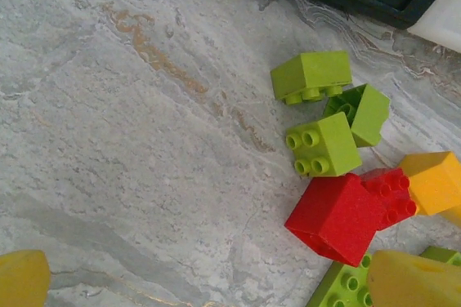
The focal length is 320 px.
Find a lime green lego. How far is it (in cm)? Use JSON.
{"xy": [311, 74], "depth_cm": 17.1}
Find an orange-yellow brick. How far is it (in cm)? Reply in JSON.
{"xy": [434, 189], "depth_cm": 20.3}
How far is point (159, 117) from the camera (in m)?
0.174
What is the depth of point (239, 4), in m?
0.196
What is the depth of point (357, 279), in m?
0.190
